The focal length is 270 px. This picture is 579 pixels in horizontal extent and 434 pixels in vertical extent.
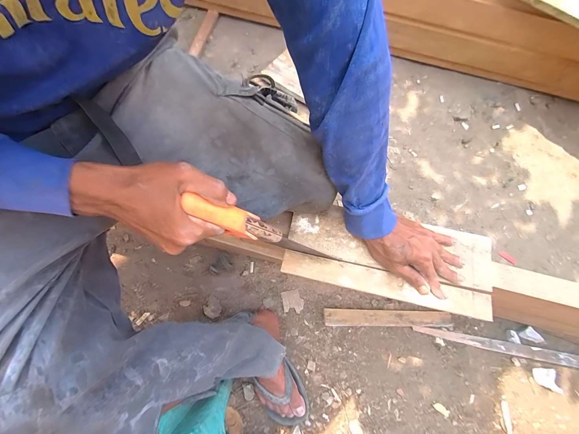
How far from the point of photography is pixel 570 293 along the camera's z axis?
46.5 cm

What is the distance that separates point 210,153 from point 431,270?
378mm

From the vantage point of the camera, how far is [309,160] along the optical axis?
0.40 m

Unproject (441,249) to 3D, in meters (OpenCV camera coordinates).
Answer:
(0.250, 0.053, 0.446)

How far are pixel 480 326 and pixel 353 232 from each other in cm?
55.0

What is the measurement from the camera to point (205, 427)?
16.81 inches

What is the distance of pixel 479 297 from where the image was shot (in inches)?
17.40

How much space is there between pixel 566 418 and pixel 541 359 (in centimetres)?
13.0

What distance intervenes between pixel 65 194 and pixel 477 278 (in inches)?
22.41

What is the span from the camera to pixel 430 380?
67.1 cm

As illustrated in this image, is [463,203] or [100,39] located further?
[463,203]

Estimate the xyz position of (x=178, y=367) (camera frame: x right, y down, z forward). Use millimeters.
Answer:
(-156, 212, 383)

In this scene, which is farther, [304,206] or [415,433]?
[415,433]

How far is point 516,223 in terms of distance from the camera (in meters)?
0.84

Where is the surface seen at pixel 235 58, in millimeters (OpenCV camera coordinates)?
(-187, -551, 948)

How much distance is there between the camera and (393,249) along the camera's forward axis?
419mm

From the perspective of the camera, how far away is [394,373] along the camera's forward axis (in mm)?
675

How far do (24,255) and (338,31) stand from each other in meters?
0.39

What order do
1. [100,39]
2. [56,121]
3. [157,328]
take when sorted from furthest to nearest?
[157,328] > [56,121] > [100,39]

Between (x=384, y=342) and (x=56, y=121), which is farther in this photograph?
(x=384, y=342)

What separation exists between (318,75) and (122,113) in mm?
271

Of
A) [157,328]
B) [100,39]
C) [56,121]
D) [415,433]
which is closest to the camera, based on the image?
[100,39]

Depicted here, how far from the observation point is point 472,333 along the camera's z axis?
0.71 metres
